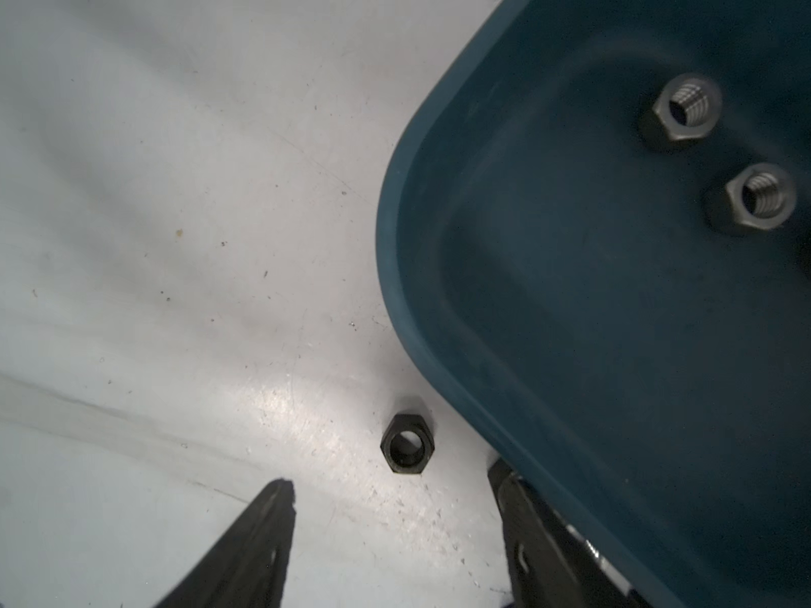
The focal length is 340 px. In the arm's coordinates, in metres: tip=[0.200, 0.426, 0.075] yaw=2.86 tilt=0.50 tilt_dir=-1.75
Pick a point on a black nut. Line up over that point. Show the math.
Black nut: at (409, 442)
Where the gripper would land: (407, 437)
Gap right in the picture ≈ 0.000 m
Gap up in the picture ≈ -0.005 m
Picture right, in the arm's axes = (cos(yaw), sin(yaw)) = (cos(2.86), sin(2.86)) = (-0.961, 0.278)
Picture up, in the arm's axes = (-sin(yaw), cos(yaw)) = (-0.278, -0.961)
Move = gap right × picture right + gap up × picture up = 0.000 × (-0.961, 0.278) + (-0.005) × (-0.278, -0.961) = (0.001, 0.005) m
Goal = tip + move = (0.200, 0.426) + (0.001, 0.005) = (0.201, 0.431) m
Distance to move = √(0.001² + 0.005²) = 0.005 m
Lined up before moving (within 0.02 m)? 0.005 < 0.02, so yes
